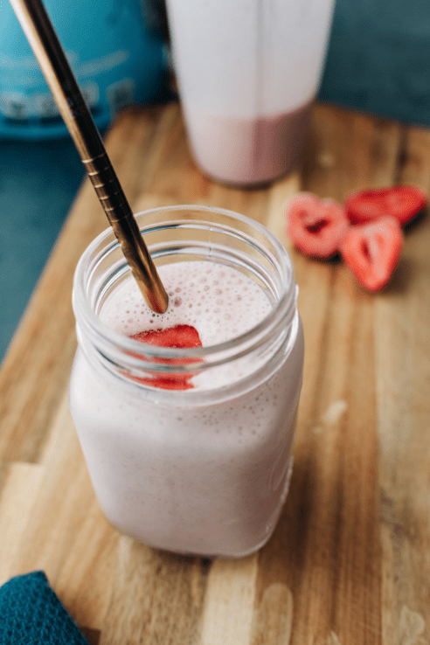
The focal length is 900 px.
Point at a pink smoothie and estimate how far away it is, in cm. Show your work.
Location: (188, 432)
Endpoints: (188, 552), (201, 261)
Size in pixels = √((201 − 188)² + (552 − 261)²) = 291 px
Physical size ≈ 9.2 cm
Depth = focal length × physical size / size in pixels = 900 × 9.2 / 291 = 28.5 cm
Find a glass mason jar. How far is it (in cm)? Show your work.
Location: (205, 423)
Endpoints: (187, 205), (195, 554)
Size in pixels = √((195 − 187)² + (554 − 205)²) = 349 px
Physical size ≈ 10.8 cm
Depth = focal length × physical size / size in pixels = 900 × 10.8 / 349 = 27.9 cm
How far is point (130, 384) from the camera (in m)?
0.268
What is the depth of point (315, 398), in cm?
37.4
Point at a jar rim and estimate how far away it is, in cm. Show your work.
Location: (179, 353)
Endpoints: (72, 295), (296, 290)
Size in pixels = √((296 − 72)² + (295 − 290)²) = 224 px
Physical size ≈ 6.5 cm
Depth = focal length × physical size / size in pixels = 900 × 6.5 / 224 = 26.1 cm
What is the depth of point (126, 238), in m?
0.260
